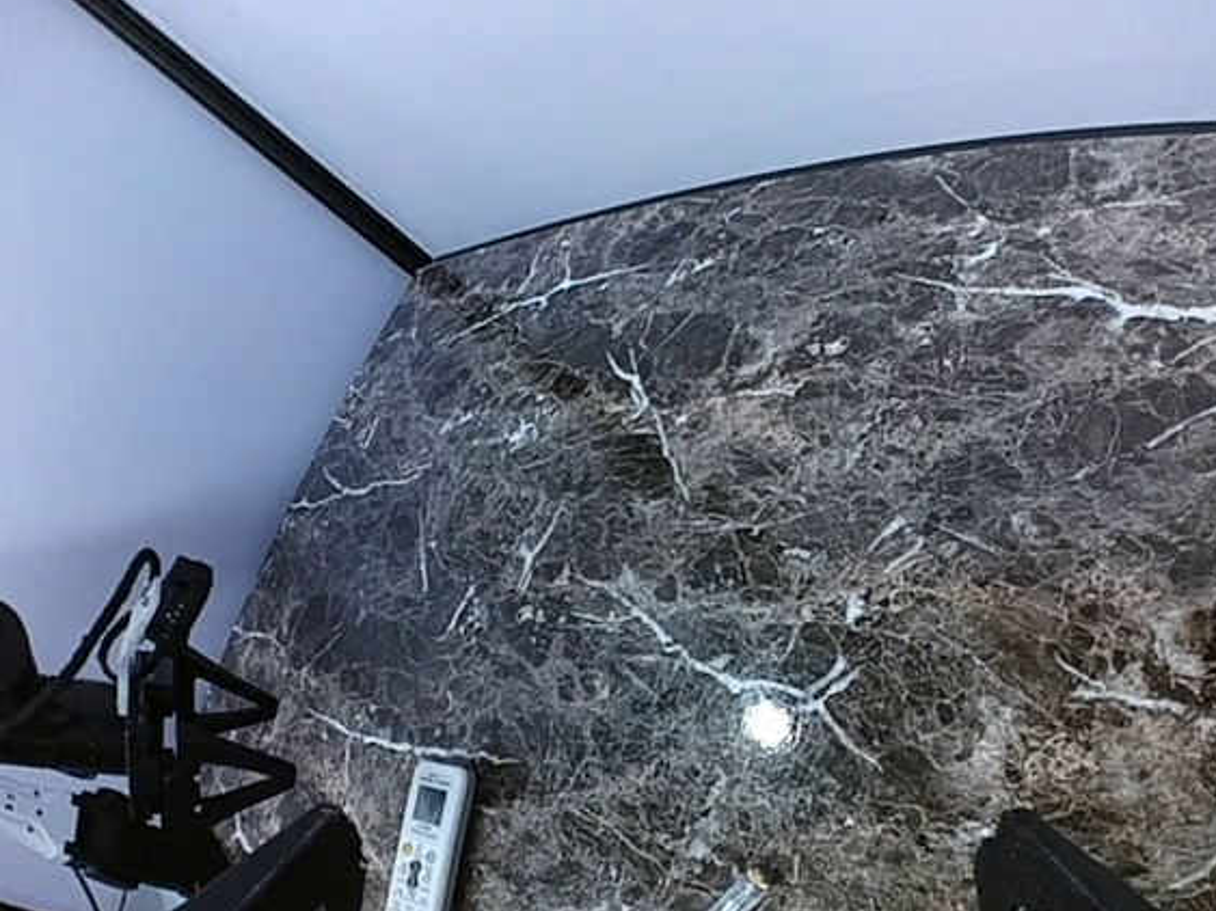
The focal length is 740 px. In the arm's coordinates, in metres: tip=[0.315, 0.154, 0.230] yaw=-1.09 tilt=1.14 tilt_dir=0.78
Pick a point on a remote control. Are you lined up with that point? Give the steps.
Remote control: pixel (439, 797)
Spot straight below the gripper: (984, 882)
Error right in the picture ≈ -0.301 m
Error up in the picture ≈ 0.065 m
Picture right, in the arm's axes = (cos(yaw), sin(yaw)) = (cos(-1.09), sin(-1.09)) = (0.462, -0.887)
Picture up, in the arm's axes = (-sin(yaw), cos(yaw)) = (0.887, 0.462)
Move = error right × picture right + error up × picture up = -0.301 × (0.462, -0.887) + 0.065 × (0.887, 0.462) = (-0.081, 0.297) m
New position = tip + move = (0.315, 0.154) + (-0.081, 0.297) = (0.234, 0.451) m
Length of the move = √((-0.081)² + 0.297²) = 0.308 m
Lined up (within 0.02 m)? 0.308 ≥ 0.02, so no
